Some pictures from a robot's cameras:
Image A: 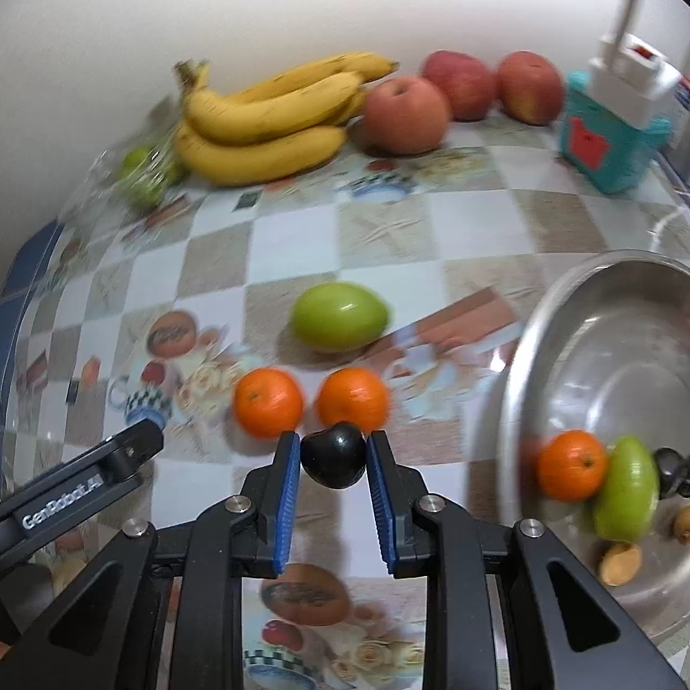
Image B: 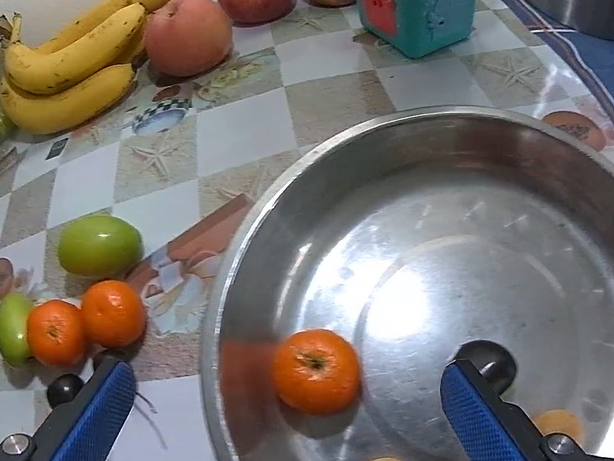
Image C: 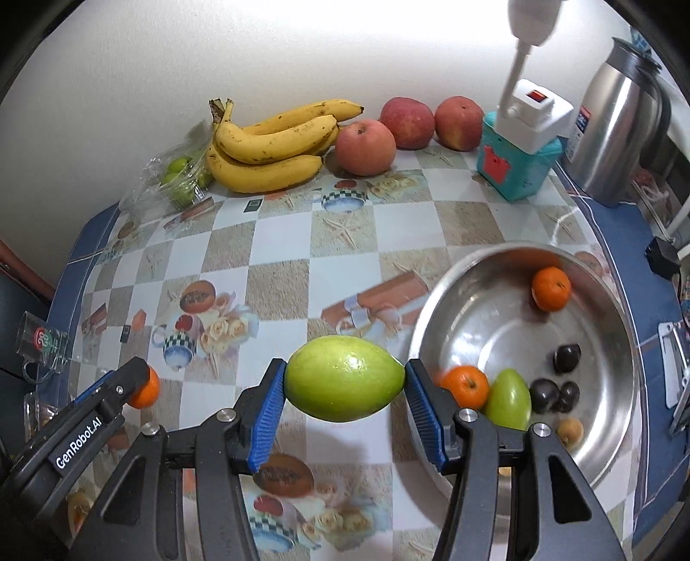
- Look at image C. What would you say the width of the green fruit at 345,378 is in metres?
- 0.050 m
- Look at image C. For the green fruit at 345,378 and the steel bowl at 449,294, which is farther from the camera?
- the steel bowl
